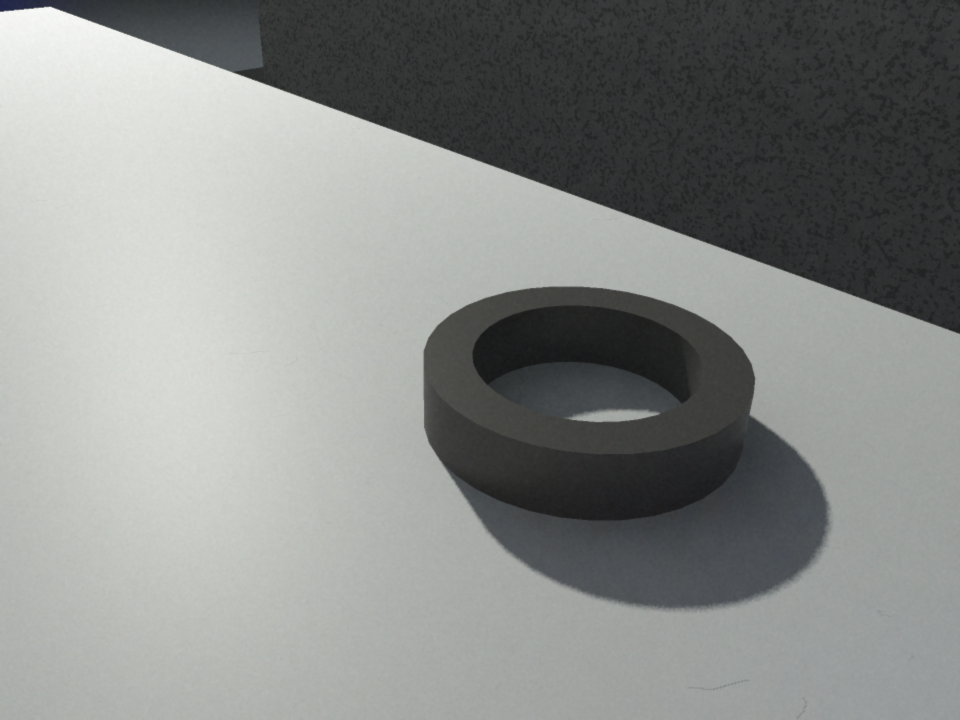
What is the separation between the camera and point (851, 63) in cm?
62.4

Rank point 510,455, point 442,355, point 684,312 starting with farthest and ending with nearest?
point 684,312, point 442,355, point 510,455

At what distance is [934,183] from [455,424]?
1.552 ft

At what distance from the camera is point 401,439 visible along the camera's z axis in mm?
303

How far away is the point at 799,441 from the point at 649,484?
0.072 m

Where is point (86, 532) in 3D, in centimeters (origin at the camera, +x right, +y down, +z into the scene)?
(-11.1, 4.9, 26.1)

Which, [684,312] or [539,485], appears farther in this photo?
[684,312]

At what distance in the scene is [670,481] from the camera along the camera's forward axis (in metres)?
0.268

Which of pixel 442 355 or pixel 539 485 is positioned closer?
pixel 539 485

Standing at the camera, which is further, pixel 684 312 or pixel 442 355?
pixel 684 312

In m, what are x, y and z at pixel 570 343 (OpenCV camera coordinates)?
(0.034, -0.006, 0.346)

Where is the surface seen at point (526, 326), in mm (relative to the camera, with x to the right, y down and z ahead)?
(17, -12, 337)

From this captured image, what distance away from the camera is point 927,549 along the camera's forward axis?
263mm

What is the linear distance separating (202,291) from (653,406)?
0.198 meters

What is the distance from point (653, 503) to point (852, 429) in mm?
90

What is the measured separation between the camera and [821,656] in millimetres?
228

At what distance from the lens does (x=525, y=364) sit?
345 millimetres

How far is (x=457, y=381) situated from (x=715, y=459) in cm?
8.2

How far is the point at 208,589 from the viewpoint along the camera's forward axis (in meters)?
0.243

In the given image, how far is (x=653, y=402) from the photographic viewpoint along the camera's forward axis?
1.071ft

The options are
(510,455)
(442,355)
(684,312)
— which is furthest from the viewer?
(684,312)

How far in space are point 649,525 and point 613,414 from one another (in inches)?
2.30

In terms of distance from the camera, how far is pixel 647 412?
0.321 metres
